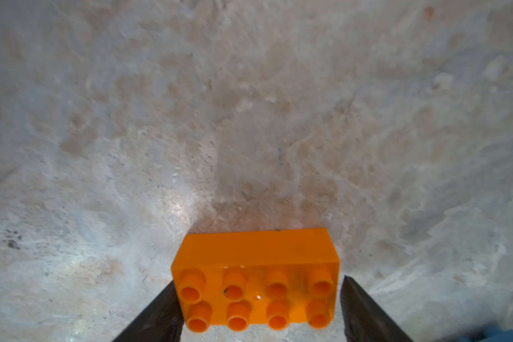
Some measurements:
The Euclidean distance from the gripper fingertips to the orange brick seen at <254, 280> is 1.9 centimeters.
